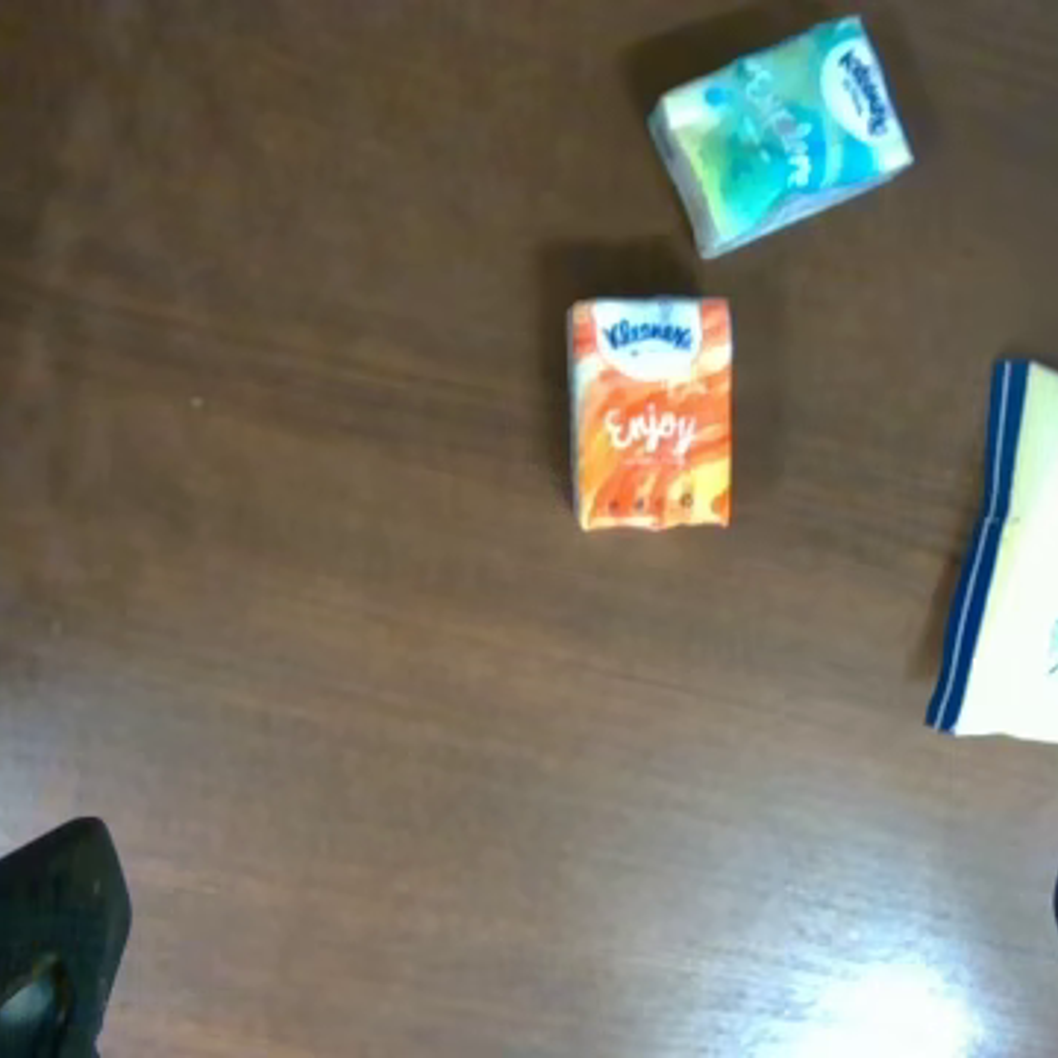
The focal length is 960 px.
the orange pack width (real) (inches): 2.0
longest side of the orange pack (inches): 2.9
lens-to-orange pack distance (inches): 12.1
